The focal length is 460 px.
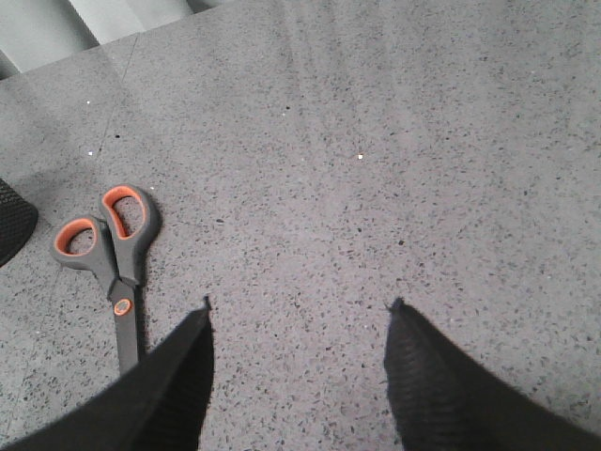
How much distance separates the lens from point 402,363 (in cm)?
10.1

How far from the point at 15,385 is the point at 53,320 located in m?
0.04

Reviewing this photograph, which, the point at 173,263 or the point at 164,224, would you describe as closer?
the point at 173,263

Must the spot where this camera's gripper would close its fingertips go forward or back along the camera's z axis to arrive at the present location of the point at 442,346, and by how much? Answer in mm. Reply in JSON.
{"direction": "back", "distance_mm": 26}

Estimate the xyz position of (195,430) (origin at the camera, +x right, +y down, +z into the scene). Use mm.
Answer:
(-23, 45, 97)

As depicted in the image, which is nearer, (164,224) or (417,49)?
(164,224)

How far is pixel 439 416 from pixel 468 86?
0.30 meters

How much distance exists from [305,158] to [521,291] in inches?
6.86

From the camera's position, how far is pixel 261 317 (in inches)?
10.18

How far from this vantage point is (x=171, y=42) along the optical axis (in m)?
0.55

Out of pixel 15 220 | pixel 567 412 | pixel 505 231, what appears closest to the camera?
pixel 567 412

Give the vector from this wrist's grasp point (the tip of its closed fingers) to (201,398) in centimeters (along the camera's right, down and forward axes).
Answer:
(-2.3, 0.8, -1.7)

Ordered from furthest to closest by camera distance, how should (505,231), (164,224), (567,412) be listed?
(164,224) → (505,231) → (567,412)

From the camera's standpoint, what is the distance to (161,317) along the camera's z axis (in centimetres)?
28.1

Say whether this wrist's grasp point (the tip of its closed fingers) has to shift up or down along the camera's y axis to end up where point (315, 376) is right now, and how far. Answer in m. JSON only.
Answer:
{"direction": "down", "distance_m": 0.047}

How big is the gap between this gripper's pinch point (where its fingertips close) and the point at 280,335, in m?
0.14

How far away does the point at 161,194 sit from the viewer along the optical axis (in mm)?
362

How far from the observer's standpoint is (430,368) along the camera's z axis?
3.33 inches

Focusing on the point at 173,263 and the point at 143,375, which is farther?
the point at 173,263

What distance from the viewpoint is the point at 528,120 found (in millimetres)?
297

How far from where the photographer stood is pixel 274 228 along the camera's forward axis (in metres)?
0.30

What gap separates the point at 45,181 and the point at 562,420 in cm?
45.4

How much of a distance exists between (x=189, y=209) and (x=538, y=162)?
23.5cm

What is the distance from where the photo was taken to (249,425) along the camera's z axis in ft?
0.72

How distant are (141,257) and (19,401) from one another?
10.8cm

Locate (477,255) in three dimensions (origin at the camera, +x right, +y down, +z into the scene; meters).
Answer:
(0.092, 0.021, 0.244)

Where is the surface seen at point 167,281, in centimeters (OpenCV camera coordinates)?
(-8.8, 4.2, 29.9)
